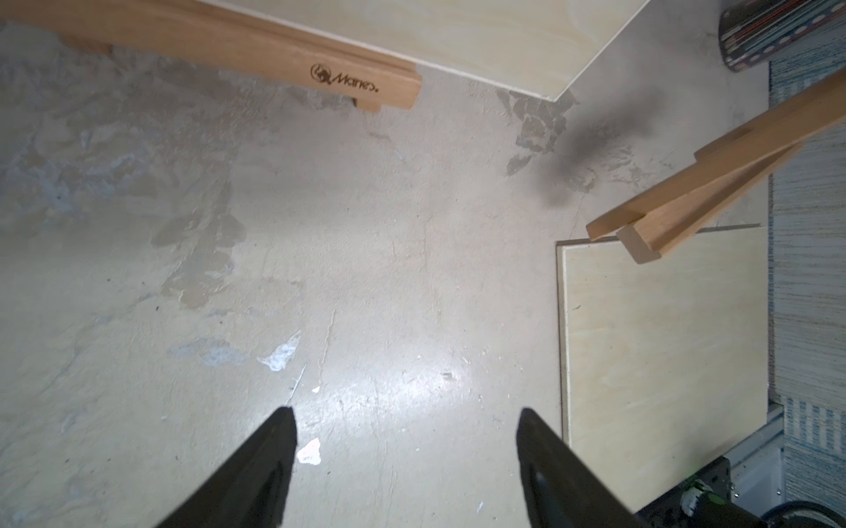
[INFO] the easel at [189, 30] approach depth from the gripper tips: 9.8 centimeters
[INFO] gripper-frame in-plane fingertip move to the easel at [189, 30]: left 9.8 centimeters, up 11.3 centimeters
